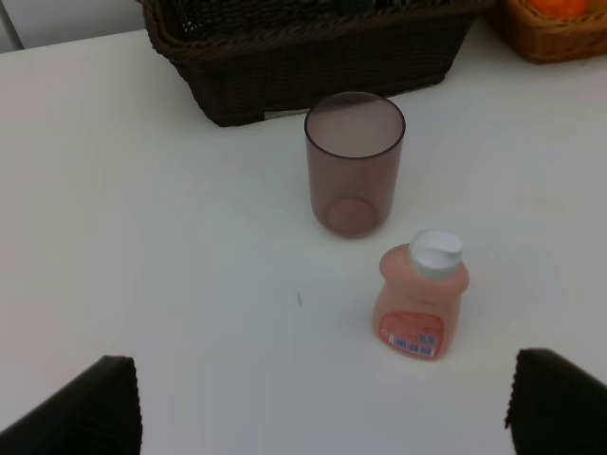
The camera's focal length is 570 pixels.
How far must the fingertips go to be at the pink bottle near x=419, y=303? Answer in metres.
0.223 meters
